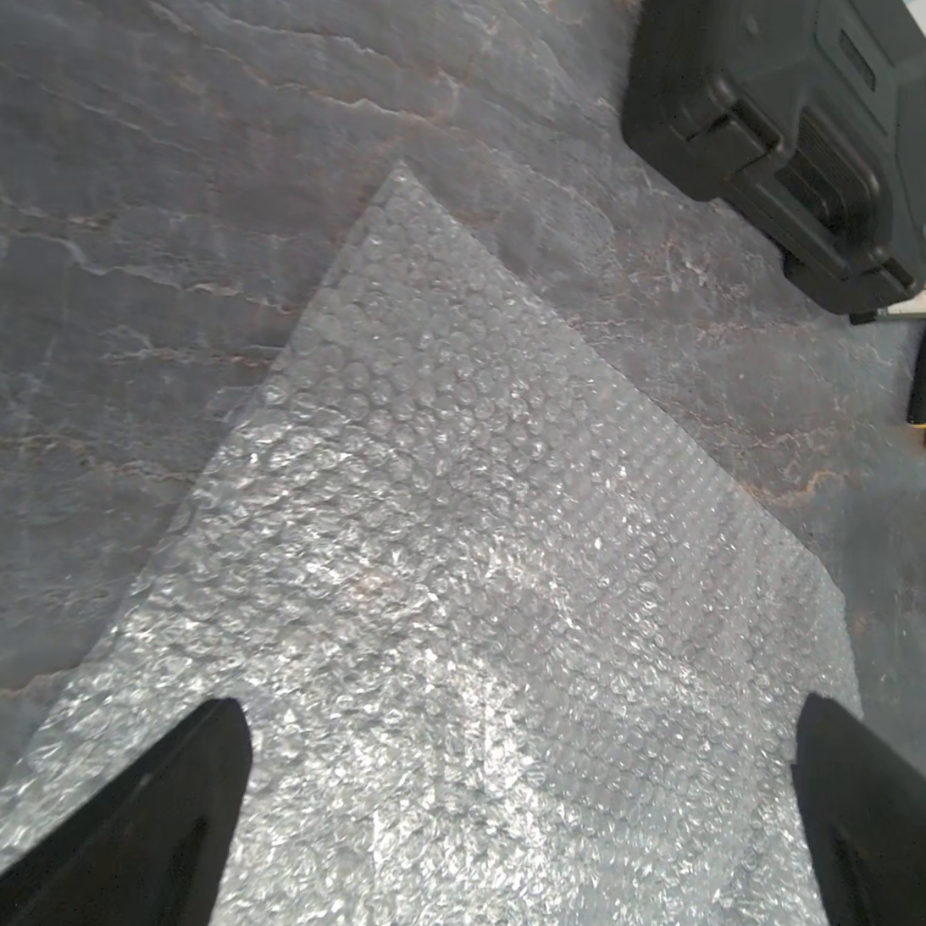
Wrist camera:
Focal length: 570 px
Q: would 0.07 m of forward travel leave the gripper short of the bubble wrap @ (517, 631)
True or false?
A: true
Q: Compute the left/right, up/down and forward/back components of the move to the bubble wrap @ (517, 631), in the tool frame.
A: right: 0.004 m, down: 0.096 m, forward: 0.115 m
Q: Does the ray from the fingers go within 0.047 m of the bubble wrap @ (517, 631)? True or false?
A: false
